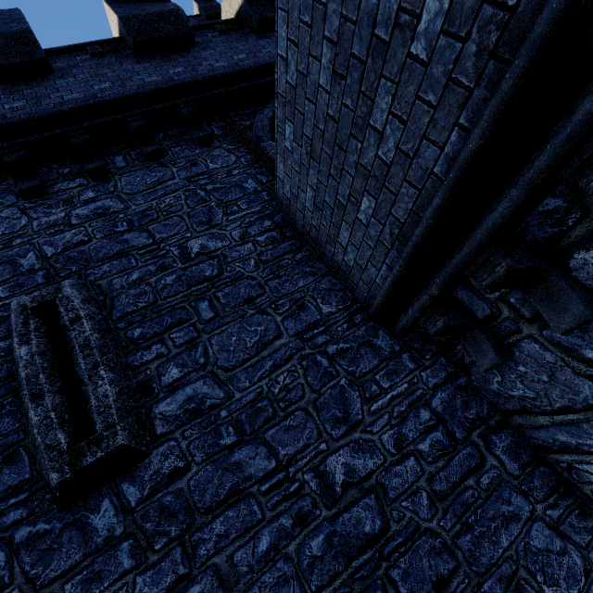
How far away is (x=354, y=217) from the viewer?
337 cm

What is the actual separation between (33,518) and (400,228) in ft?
14.5

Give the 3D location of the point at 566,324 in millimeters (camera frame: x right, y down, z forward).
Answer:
(2064, 216, 2266)

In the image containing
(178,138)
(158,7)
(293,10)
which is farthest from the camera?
(158,7)

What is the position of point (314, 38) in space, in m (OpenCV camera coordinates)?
(0.16, -2.32, 2.67)

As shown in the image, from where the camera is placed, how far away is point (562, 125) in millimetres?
1601

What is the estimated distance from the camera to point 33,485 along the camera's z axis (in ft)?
9.57

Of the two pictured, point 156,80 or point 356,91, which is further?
point 156,80

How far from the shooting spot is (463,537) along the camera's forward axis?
2.91 m

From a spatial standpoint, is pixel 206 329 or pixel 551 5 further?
pixel 206 329

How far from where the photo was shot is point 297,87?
3166 millimetres

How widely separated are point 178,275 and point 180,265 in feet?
0.60

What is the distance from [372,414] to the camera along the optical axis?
345 centimetres

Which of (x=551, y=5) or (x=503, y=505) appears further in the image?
(x=503, y=505)

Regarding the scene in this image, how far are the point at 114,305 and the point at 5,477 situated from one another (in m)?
2.01

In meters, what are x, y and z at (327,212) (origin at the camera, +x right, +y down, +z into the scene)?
(0.40, -1.07, 3.80)

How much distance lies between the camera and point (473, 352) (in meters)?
3.27

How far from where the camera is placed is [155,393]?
3422mm

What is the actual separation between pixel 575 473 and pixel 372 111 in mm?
4094

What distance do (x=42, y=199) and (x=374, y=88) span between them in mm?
5372

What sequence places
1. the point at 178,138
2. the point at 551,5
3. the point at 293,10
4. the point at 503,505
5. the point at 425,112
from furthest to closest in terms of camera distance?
the point at 178,138
the point at 503,505
the point at 293,10
the point at 425,112
the point at 551,5

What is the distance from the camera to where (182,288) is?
4145 mm

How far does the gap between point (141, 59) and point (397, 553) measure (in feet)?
31.0
